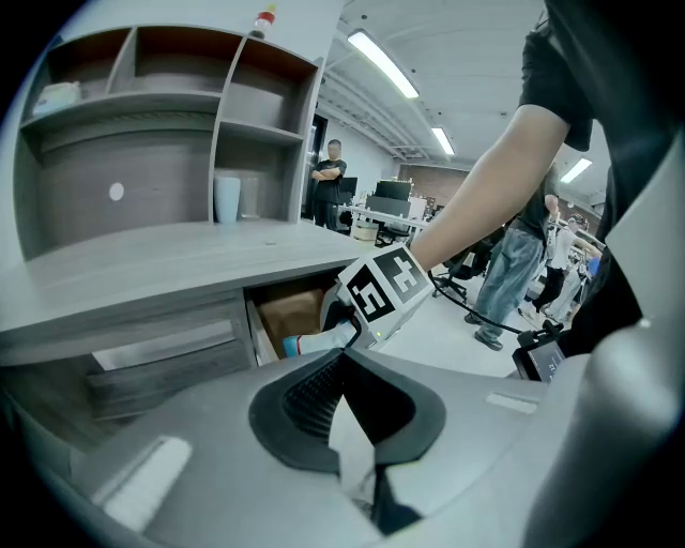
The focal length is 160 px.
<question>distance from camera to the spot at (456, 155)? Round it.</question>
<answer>336 centimeters</answer>
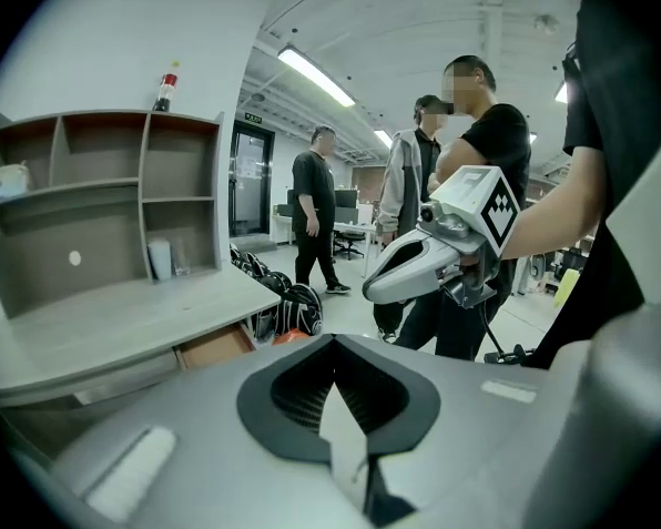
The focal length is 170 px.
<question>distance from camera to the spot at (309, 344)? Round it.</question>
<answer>10 centimeters</answer>
